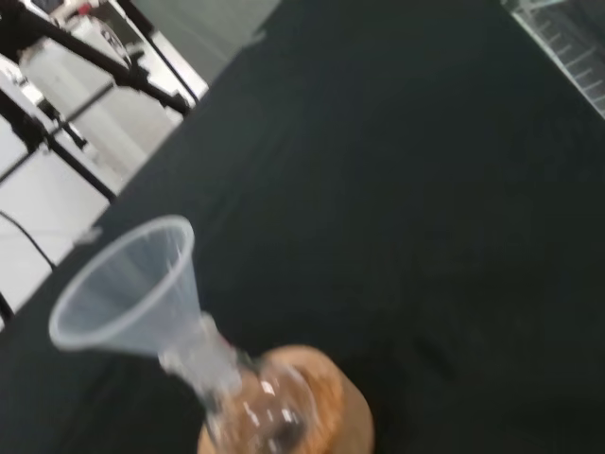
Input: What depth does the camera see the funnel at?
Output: about 9.5 inches
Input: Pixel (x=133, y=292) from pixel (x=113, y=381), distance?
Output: about 8.3 inches
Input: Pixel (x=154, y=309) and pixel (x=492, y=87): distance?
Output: about 12.7 inches
